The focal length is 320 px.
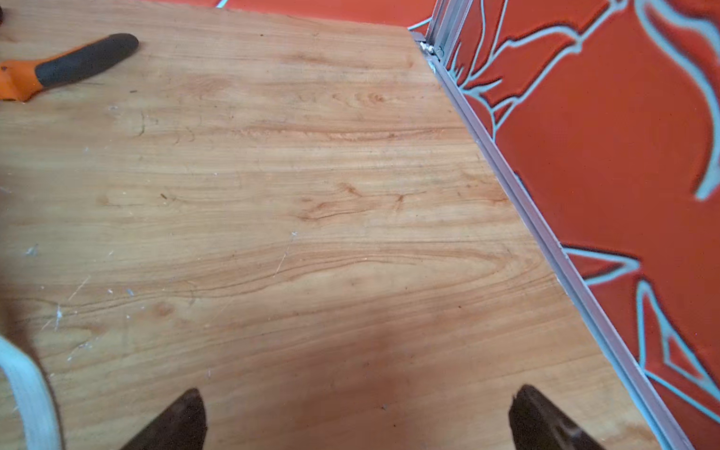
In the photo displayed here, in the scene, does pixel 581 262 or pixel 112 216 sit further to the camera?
pixel 581 262

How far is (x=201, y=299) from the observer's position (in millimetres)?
178

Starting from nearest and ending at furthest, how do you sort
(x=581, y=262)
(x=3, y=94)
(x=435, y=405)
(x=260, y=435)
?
(x=260, y=435) → (x=435, y=405) → (x=3, y=94) → (x=581, y=262)

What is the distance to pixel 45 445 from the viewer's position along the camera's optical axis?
132 mm

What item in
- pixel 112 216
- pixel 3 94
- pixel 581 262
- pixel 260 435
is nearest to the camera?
pixel 260 435

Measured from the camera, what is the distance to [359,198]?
24.5 cm

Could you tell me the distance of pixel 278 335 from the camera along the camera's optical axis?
176 mm

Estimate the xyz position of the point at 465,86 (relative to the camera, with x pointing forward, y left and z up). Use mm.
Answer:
(444, -147, 181)

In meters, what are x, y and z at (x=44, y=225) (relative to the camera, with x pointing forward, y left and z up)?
(0.183, 0.181, 0.000)

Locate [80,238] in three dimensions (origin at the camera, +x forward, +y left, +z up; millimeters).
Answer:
(183, 161, -7)

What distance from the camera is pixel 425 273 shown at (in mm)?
219

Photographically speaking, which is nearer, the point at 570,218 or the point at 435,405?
the point at 435,405

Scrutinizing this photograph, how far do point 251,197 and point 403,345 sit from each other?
13.7 cm

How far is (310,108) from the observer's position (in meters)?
0.294

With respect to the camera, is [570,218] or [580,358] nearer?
[580,358]

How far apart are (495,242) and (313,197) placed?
0.144 meters

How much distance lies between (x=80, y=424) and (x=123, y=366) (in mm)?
24

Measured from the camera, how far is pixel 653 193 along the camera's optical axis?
236 mm

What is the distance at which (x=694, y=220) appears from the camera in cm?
21.5

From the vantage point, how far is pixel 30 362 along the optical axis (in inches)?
5.73

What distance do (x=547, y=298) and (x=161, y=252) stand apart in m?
0.257

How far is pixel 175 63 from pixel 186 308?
0.228m

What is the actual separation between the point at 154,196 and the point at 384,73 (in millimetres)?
261
